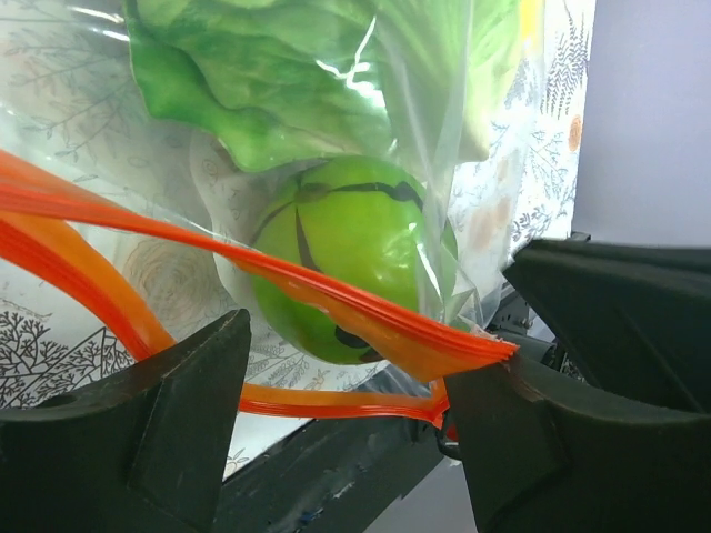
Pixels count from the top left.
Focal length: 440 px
What distance is the spot at [651, 176] from the camera at? Looks like 49.0 cm.
How far away does the spot at [382, 483] sit from the point where this was shot? It's 32.6 cm away.
Is the spot at [46, 515] less than 8 cm from the camera? Reply YES or NO. YES
What's the depth to the spot at [604, 461]? The depth is 5.5 cm.
How much farther from the viewer is the spot at [576, 54] than the spot at [179, 244]? Just about 25.8 cm.
Can you tell how far the spot at [260, 207] is from the camera? Maybe 18.8 cm.
Calculate the distance from the spot at [46, 515] to the spot at [576, 54]. That's roughly 52.5 cm.
